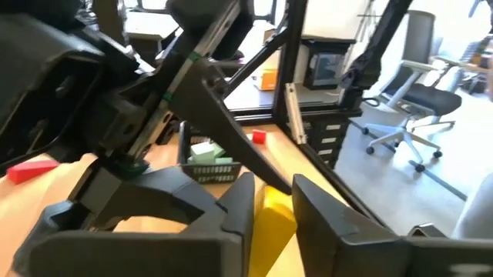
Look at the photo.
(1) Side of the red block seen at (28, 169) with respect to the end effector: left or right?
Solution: left
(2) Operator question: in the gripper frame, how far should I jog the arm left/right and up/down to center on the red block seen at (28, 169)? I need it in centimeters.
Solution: left: 34.9 cm, down: 11.5 cm
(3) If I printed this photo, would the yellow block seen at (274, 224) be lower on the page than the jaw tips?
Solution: yes
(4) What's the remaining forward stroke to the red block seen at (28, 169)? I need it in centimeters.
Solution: 24.1 cm
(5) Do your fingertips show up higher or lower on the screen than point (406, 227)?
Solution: higher
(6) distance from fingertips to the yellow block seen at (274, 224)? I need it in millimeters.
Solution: 20 mm
